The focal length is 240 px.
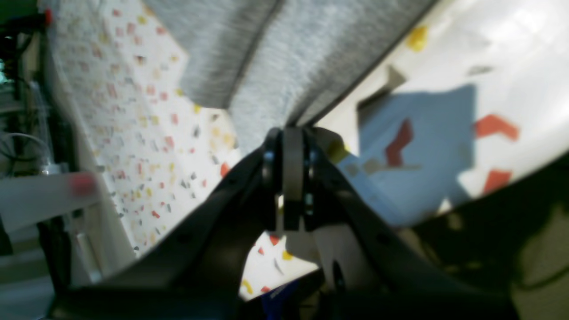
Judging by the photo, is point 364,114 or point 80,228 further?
point 80,228

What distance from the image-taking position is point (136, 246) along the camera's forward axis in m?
0.351

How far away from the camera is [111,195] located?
1.273 feet

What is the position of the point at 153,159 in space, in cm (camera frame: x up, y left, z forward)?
(0.4, 14.9, 26.4)

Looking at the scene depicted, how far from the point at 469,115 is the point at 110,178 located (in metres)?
0.455

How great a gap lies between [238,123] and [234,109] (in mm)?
10

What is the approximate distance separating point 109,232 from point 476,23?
21.76 inches

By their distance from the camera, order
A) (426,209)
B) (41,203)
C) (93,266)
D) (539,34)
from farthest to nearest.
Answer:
(93,266) > (41,203) > (426,209) > (539,34)

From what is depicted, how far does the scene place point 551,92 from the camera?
0.229ft

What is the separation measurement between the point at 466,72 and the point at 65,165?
69.2cm

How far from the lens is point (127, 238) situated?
371mm

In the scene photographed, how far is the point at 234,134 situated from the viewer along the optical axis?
0.549 ft

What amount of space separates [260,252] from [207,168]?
80 mm

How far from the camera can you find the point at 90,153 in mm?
427

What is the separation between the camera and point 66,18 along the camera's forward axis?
1.275ft

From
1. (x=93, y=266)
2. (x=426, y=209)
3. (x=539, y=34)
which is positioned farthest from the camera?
(x=93, y=266)

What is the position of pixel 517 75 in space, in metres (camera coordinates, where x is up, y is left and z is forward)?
(0.027, -0.071, 0.074)

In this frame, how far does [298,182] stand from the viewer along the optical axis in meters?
0.095

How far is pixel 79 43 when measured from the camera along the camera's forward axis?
365mm

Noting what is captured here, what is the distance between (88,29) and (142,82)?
0.583 ft

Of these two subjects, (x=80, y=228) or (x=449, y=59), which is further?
(x=80, y=228)

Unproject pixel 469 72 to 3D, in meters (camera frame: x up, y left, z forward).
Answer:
(0.031, -0.061, 0.081)

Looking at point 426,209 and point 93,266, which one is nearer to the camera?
point 426,209
